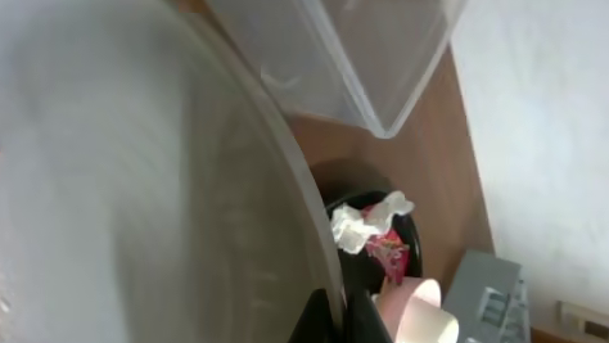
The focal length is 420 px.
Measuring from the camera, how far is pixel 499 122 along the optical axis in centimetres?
63.3

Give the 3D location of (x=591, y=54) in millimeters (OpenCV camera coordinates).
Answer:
(349, -142, 470)

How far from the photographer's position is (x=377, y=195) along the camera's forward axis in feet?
1.44

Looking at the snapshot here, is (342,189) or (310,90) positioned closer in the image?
(310,90)

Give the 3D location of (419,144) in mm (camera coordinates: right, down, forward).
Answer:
(154, -36, 544)

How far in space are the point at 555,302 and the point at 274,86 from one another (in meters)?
0.98

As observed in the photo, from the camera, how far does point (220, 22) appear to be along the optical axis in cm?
28.2

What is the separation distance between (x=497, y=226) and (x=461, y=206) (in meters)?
0.21

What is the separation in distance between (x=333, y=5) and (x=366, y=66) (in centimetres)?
6.3

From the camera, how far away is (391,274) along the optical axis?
47.6cm

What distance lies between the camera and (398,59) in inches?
13.00

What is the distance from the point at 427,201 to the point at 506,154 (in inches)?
7.86

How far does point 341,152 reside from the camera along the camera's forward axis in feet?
1.36

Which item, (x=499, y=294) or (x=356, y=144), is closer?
(x=356, y=144)

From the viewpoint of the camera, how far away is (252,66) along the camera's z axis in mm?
305

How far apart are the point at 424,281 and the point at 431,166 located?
17.2 cm

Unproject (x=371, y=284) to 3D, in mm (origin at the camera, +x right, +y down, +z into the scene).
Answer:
(79, 131, 482)

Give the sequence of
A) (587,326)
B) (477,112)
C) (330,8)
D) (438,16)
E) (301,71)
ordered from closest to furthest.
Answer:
(301,71) < (438,16) < (330,8) < (477,112) < (587,326)

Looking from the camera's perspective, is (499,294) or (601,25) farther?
(499,294)

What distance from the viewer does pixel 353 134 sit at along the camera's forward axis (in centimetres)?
42.4

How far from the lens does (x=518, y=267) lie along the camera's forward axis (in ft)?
2.30

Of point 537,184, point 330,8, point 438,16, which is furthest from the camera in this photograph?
point 537,184
